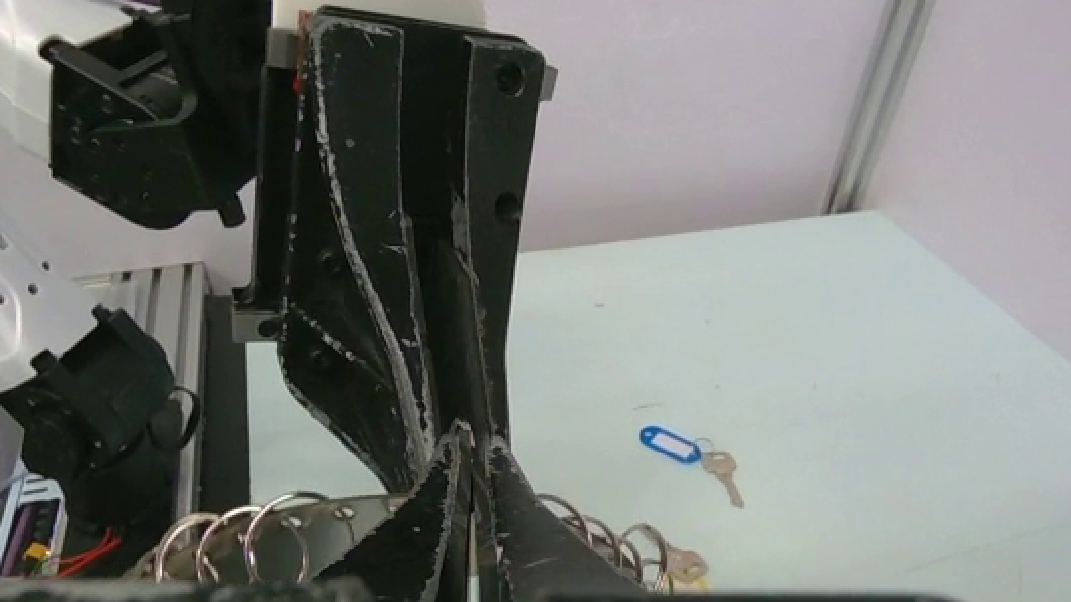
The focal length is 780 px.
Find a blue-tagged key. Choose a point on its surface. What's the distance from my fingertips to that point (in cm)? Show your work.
Where the fingertips would meet: at (473, 451), depth ~ 14.9 cm
Blue-tagged key: at (654, 436), depth ~ 59.9 cm
Forward = object depth - fingertip depth = 59.9 - 14.9 = 45.0 cm
Right of the fingertips ~ 13.6 cm
Down from the fingertips ~ 4.0 cm
Distance = sqrt(forward**2 + right**2 + down**2) = sqrt(45.0**2 + 13.6**2 + 4.0**2) = 47.2 cm
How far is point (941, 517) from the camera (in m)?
0.539
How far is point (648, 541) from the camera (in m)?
0.526
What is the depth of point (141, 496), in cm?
51.0
